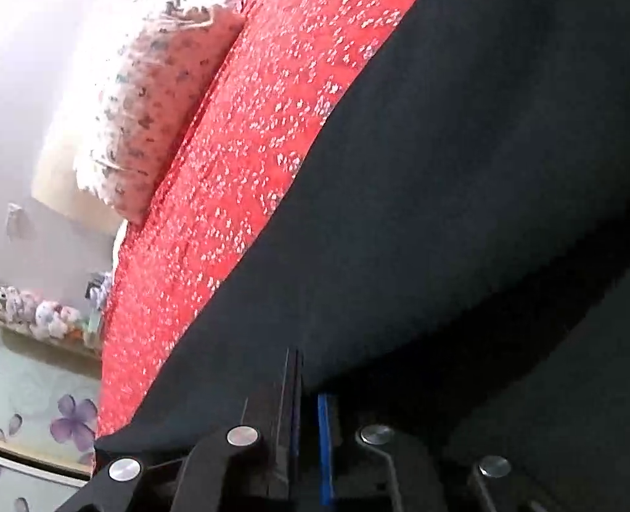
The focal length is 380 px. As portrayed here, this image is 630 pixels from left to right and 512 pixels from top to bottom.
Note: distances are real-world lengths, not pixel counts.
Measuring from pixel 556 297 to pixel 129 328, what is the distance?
79.1 centimetres

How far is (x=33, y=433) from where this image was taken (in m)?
1.362

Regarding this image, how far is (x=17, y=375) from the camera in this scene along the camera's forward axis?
1.563 m

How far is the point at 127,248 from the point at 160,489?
4.358 feet

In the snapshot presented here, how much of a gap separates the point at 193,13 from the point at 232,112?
535 millimetres

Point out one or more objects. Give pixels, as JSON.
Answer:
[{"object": "bedspread", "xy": [261, 111]}, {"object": "pants", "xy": [526, 160]}]

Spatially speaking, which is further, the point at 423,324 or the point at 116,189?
the point at 116,189

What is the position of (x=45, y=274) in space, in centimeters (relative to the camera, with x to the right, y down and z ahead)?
(-151.3, 9.2, 175.3)

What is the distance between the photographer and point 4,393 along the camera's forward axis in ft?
4.625

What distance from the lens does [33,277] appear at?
173.8cm

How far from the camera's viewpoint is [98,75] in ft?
3.000

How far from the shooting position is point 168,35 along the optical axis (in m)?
0.820

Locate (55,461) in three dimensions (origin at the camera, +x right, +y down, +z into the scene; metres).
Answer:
(-1.257, 0.984, 1.322)

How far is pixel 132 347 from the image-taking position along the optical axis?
0.629 m

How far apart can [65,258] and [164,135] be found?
128.7 centimetres

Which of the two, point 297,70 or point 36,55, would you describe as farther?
point 36,55

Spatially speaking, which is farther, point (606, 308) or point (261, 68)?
point (261, 68)

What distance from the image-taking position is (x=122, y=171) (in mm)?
970
